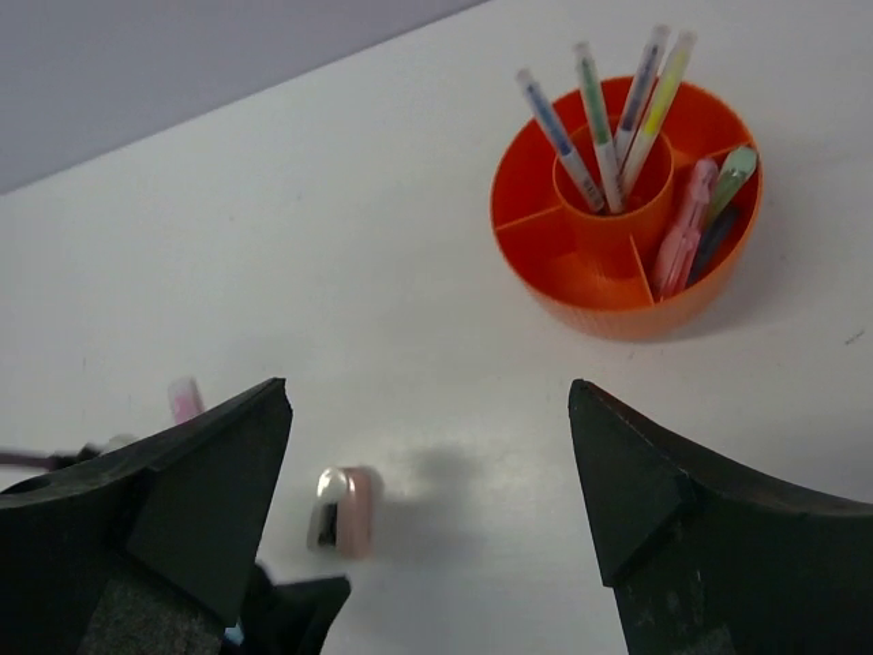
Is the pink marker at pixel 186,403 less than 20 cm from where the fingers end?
No.
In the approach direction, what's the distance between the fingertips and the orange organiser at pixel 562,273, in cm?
18.6 cm.
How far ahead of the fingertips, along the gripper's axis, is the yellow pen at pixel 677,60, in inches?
About 6.4 in along the axis.
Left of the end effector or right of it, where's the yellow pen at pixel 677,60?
Right, that's it.
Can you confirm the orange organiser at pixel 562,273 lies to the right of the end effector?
Yes.
